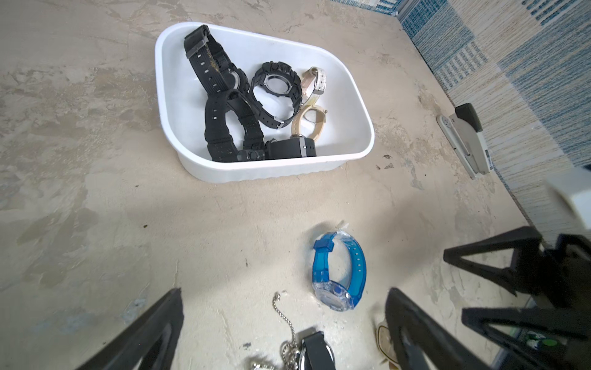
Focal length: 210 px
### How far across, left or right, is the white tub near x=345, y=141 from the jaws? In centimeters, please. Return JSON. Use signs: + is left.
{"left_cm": -9.0}

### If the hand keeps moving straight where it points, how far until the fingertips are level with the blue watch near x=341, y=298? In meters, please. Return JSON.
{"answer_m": 0.068}

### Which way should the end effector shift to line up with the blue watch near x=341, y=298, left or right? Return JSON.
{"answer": "right"}

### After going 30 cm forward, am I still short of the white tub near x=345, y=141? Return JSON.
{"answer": false}

